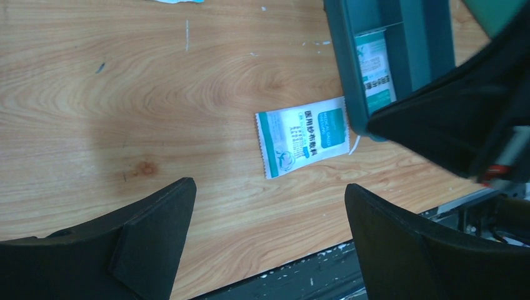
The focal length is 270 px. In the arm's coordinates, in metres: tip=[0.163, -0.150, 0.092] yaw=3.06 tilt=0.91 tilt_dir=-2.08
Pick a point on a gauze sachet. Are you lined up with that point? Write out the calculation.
Gauze sachet: pixel (302, 131)
Spot straight below the gripper: (221, 167)
Offset right in the picture ≈ 0.078 m
Offset up in the picture ≈ 0.031 m
Picture right, in the arm's axes = (cos(yaw), sin(yaw)) = (cos(3.06), sin(3.06)) = (-0.997, 0.082)
Picture up, in the arm's axes = (-sin(yaw), cos(yaw)) = (-0.082, -0.997)
Move = offset right * picture right + offset up * picture up = 0.078 * (-0.997, 0.082) + 0.031 * (-0.082, -0.997) = (-0.080, -0.025) m
New position = tip + move = (0.163, -0.150) + (-0.080, -0.025) = (0.083, -0.175) m
Length of the move = sqrt((-0.080)^2 + (-0.025)^2) = 0.084 m
Lined up (within 0.02 m)? 0.084 >= 0.02, so no
